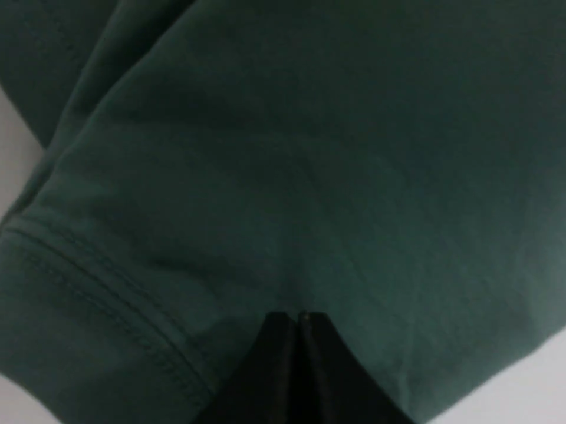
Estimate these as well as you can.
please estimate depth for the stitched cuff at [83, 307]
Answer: Approximately 10.5 cm.
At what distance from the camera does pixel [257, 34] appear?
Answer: The depth is 12.9 cm.
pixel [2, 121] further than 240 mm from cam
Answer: No
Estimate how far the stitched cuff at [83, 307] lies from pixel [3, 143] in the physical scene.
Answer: ~6.5 cm
